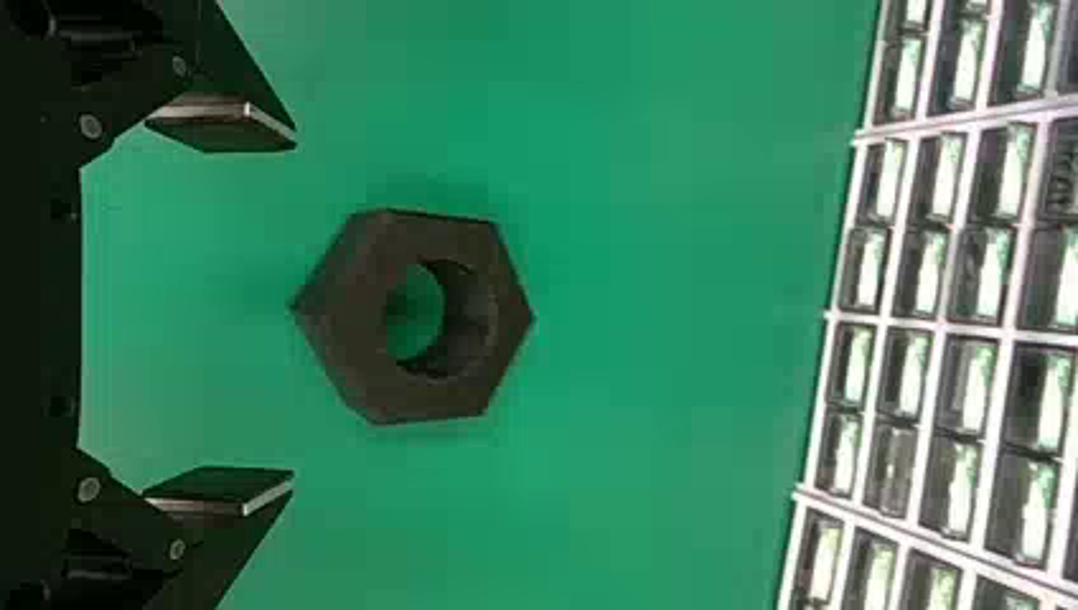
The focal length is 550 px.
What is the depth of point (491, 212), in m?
0.29
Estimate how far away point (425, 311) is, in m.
0.27
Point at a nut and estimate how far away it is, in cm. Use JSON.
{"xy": [349, 316], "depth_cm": 20.5}
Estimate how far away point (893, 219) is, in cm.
46.5
